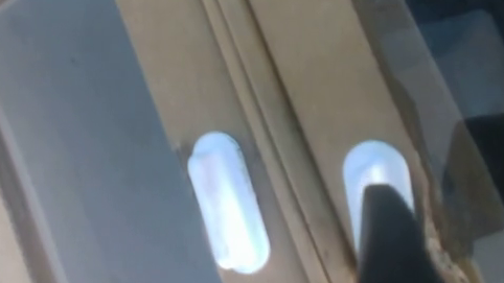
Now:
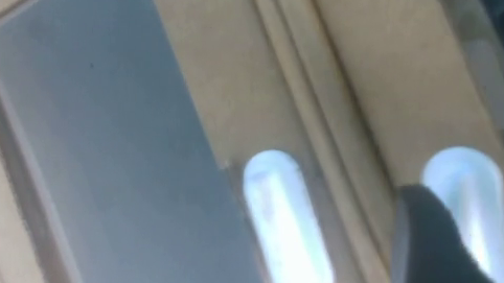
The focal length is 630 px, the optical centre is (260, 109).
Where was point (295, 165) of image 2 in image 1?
[235, 145]
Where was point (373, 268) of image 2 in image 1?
[302, 238]
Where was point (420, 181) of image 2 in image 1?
[343, 159]
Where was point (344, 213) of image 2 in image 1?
[277, 189]
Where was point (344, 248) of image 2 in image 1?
[278, 220]
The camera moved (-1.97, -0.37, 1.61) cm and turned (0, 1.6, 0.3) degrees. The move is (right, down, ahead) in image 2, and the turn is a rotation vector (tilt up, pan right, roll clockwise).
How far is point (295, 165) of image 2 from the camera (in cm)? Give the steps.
In image 1: (235, 145)
Lens distortion: small
Corrected for the turn = (235, 145) rotated by (0, -1.6, -0.3) degrees = (218, 145)
Shift in x = 218 - 295 = -77 px
Pixels from centre = 218 - 260 = -42 px
Depth = (focal length * move right - pixels from centre * move ahead) / shift = (630 * (-1.97) - (-42) * 1.61) / (-77) = (-1241.1 - (-67.62)) / (-77) = -1173.48 / (-77) = 15.2 cm
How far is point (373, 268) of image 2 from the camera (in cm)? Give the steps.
In image 1: (302, 238)
Lens distortion: small
Corrected for the turn = (302, 238) rotated by (0, -1.6, -0.3) degrees = (285, 238)
Shift in x = 285 - 373 = -88 px
Pixels from centre = 285 - 260 = 25 px
Depth = (focal length * move right - pixels from centre * move ahead) / shift = (630 * (-1.97) - 25 * 1.61) / (-88) = (-1241.1 - 40.25) / (-88) = -1281.35 / (-88) = 14.6 cm
